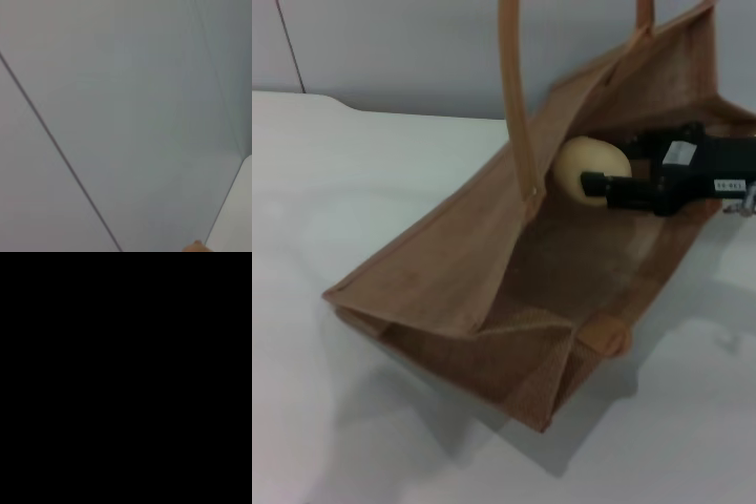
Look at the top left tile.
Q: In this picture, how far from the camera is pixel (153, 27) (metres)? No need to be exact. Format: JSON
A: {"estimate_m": 0.48}
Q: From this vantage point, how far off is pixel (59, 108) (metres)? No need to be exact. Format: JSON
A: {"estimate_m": 0.36}
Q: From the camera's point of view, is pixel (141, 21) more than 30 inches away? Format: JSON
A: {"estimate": false}
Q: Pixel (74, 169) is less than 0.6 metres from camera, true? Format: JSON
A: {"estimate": true}
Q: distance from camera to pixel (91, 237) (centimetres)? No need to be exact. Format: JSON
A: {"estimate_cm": 40}
